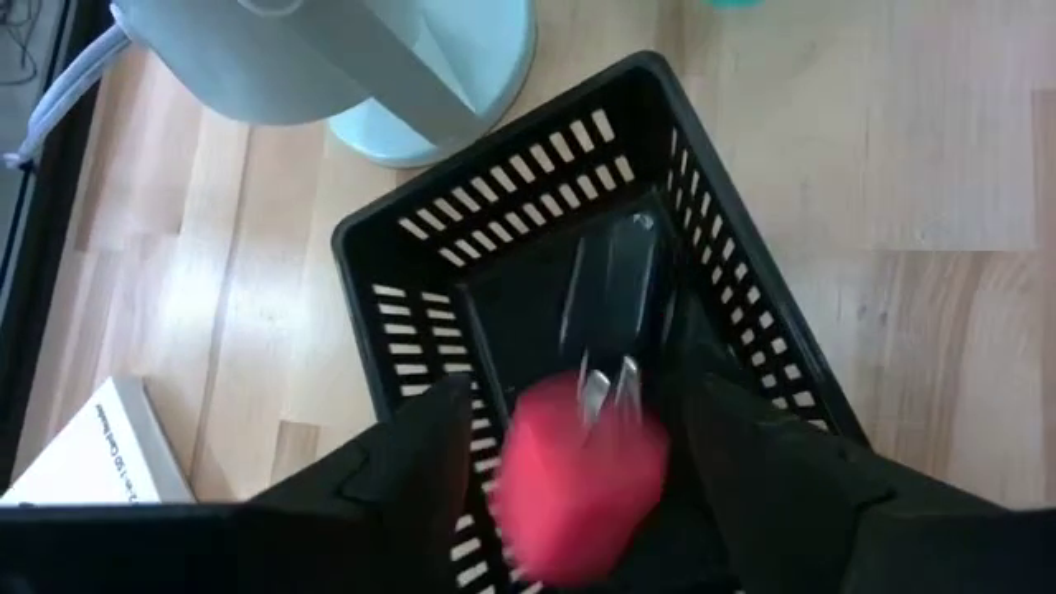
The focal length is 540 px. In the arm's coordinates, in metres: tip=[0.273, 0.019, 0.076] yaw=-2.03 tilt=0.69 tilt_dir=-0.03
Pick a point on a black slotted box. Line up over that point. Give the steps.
Black slotted box: pixel (456, 253)
Spot straight below the gripper: (636, 414)
Offset right in the image ≈ -0.053 m
Offset up in the image ≈ 0.052 m
Image right, in the arm's axes = (cos(yaw), sin(yaw)) = (cos(-2.03), sin(-2.03)) = (-0.443, -0.896)
Image up, in the arm's axes = (-sin(yaw), cos(yaw)) = (0.896, -0.443)
Move = offset right × image right + offset up × image up = -0.053 × (-0.443, -0.896) + 0.052 × (0.896, -0.443) = (0.070, 0.024) m
Goal = tip + move = (0.273, 0.019) + (0.070, 0.024) = (0.343, 0.043) m
Length of the move = √(0.070² + 0.024²) = 0.074 m
Already lined up (within 0.02 m)? 0.074 ≥ 0.02, so no
